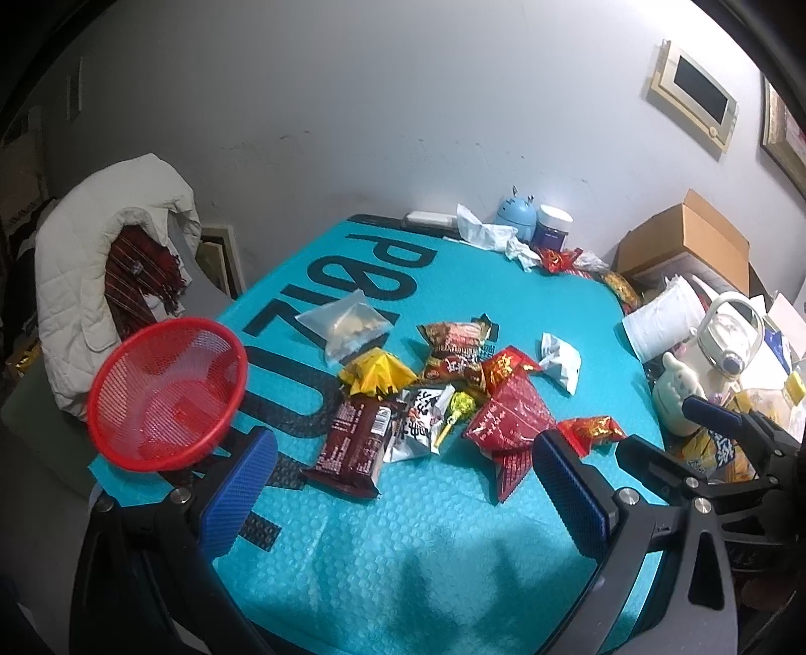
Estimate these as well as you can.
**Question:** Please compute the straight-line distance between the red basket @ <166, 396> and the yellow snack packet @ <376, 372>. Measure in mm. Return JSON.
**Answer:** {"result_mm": 239}

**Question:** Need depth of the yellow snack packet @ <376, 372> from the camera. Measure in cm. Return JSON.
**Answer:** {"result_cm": 27.3}

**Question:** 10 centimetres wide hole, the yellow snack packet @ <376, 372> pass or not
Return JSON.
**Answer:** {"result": true}

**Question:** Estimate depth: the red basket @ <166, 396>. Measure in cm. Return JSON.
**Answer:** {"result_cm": 26.5}

